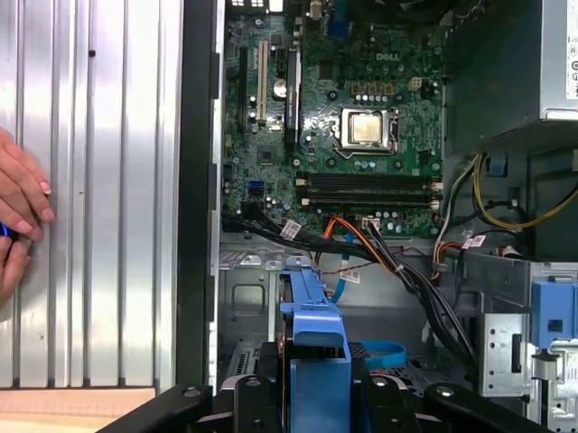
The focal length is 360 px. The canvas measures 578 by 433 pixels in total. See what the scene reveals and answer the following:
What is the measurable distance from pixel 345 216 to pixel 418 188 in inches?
3.48

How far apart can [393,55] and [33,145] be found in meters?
0.424

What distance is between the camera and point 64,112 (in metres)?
0.410

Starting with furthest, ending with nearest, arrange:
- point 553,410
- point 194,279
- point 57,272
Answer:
point 57,272
point 553,410
point 194,279

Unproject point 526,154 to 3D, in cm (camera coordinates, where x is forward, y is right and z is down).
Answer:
(40.2, 27.2, -7.6)

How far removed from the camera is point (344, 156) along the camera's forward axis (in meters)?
0.398

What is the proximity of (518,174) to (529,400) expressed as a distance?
0.853 ft

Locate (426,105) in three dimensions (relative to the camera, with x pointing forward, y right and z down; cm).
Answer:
(40.3, 15.7, -13.1)

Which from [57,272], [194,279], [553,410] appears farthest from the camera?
[57,272]

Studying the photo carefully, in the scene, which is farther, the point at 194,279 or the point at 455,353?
the point at 455,353

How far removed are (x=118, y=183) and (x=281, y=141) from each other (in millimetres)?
194

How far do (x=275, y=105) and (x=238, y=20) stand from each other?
0.343 ft

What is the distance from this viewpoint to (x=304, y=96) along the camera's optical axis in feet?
1.310

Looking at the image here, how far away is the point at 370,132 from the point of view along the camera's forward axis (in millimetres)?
396

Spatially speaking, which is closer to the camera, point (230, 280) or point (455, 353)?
point (455, 353)

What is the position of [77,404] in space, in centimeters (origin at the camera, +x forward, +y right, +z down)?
(40.4, -24.0, 20.9)

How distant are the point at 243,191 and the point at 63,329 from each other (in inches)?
10.40

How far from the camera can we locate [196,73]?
0.238 metres

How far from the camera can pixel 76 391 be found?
407 mm

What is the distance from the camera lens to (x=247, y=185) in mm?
393

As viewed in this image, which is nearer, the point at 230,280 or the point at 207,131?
the point at 207,131

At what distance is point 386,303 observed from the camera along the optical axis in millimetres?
420

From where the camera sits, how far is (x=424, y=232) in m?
0.404
